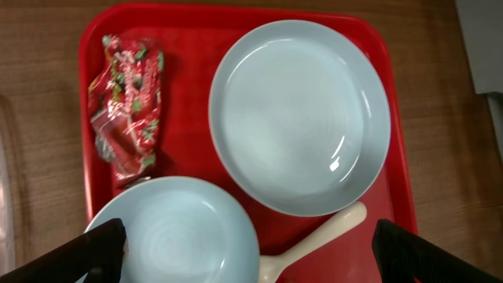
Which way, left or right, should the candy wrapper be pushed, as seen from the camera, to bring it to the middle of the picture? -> right
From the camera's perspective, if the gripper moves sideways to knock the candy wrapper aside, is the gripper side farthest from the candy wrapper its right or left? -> right
